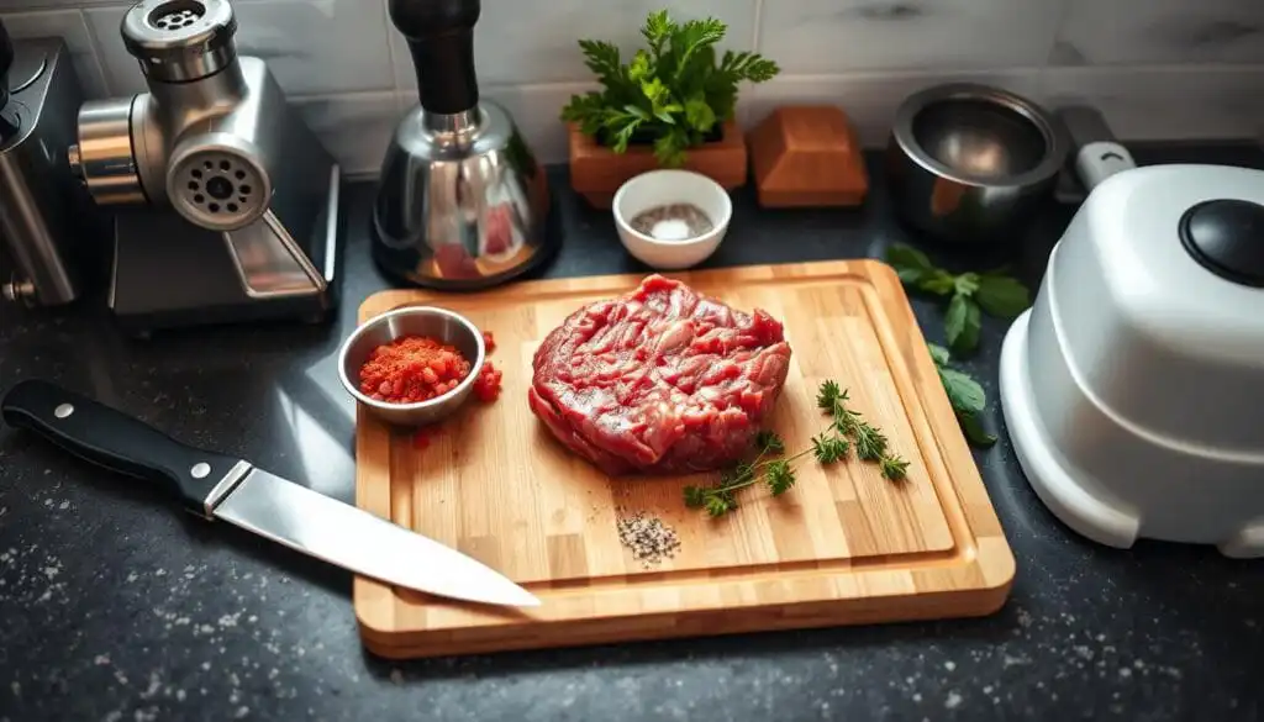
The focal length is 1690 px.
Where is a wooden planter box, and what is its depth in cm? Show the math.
Pixel: (641, 158)
Endpoints: (570, 169), (744, 157)
Span in the image = sqrt((744 - 570)^2 + (169 - 157)^2) = 174 px
Real span ≈ 11.9 cm
Depth = focal length * real span / span in the image = 1690 * 11.9 / 174 = 115.6 cm
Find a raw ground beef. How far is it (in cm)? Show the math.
Pixel: (661, 380)
Endpoints: (528, 391), (786, 368)
Span in the image = sqrt((786 - 528)^2 + (391 - 368)^2) = 259 px
Real span ≈ 15.6 cm
Depth = focal length * real span / span in the image = 1690 * 15.6 / 259 = 101.8 cm
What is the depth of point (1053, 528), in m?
1.004
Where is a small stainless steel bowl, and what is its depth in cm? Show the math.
Pixel: (972, 161)
Endpoints: (888, 168), (1067, 151)
Span in the image = sqrt((1067 - 888)^2 + (168 - 151)^2) = 180 px
Real span ≈ 12.1 cm
Depth = focal length * real span / span in the image = 1690 * 12.1 / 180 = 113.6 cm
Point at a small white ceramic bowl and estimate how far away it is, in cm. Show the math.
Pixel: (669, 195)
Endpoints: (615, 216), (732, 216)
Span in the image = 732 - 615 = 117 px
Real span ≈ 7.9 cm
Depth = focal length * real span / span in the image = 1690 * 7.9 / 117 = 114.1 cm
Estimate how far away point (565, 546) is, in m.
0.973
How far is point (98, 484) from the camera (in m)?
1.018
